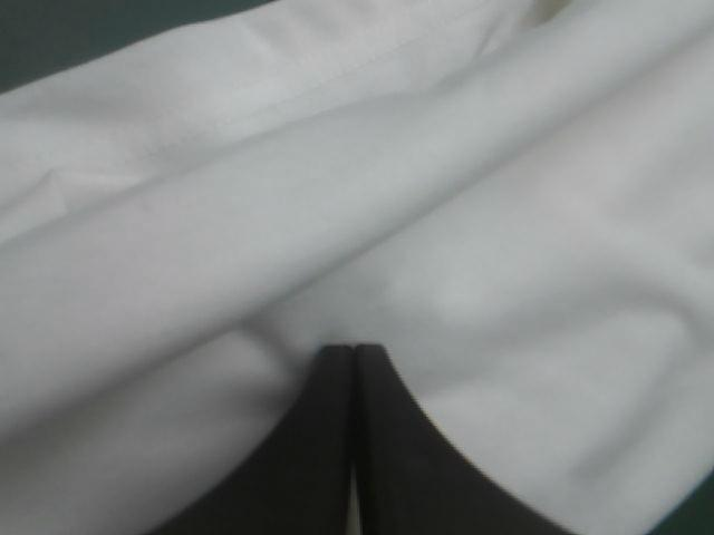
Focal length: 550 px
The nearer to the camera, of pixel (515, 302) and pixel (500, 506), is pixel (500, 506).
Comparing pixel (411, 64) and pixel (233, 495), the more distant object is pixel (411, 64).
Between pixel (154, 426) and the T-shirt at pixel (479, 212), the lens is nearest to pixel (154, 426).
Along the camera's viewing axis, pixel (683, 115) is 16 centimeters out.
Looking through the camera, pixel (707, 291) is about 16 centimeters away.
